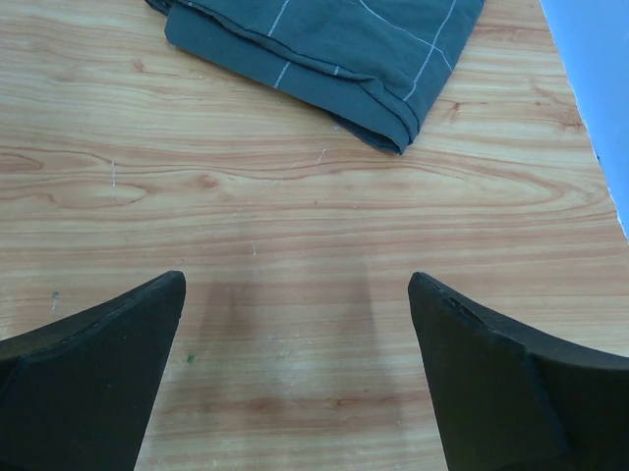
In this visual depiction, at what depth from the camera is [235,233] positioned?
19.5 cm

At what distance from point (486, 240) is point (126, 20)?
0.252 meters

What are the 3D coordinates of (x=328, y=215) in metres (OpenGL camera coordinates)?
(0.009, 0.010, -0.209)

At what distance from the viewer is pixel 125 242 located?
0.601ft

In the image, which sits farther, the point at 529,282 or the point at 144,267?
the point at 529,282

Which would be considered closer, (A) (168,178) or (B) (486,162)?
(A) (168,178)

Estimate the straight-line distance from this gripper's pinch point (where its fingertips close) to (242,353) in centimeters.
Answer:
5.2

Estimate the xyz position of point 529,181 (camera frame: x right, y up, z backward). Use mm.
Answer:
(140, 34, -245)

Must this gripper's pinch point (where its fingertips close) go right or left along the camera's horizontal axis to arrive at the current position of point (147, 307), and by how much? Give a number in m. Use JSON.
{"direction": "left", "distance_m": 0.045}

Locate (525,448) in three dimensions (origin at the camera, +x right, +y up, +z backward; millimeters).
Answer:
(41, -41, -72)

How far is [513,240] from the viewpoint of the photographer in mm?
227

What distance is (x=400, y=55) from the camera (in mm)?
221

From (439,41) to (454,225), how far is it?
11.9 centimetres

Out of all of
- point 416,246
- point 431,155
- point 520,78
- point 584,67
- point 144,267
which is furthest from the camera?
point 584,67

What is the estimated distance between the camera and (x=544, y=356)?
0.070 m

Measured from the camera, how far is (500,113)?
0.855ft

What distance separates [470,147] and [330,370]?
165 mm

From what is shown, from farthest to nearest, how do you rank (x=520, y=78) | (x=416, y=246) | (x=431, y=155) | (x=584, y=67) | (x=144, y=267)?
(x=584, y=67)
(x=520, y=78)
(x=431, y=155)
(x=416, y=246)
(x=144, y=267)

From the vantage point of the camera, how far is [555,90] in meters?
0.279

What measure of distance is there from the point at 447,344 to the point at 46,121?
217mm

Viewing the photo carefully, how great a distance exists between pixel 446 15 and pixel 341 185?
14.3 cm

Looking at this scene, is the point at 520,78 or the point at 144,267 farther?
the point at 520,78

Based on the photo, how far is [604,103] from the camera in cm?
32.1

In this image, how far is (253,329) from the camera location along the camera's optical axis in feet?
0.593

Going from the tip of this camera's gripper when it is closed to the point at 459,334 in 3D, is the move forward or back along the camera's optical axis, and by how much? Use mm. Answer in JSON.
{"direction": "back", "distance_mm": 47}

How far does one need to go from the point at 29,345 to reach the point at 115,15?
0.222 metres

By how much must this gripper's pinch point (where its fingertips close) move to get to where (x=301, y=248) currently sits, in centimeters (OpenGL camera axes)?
(0.1, 1.1, -5.0)
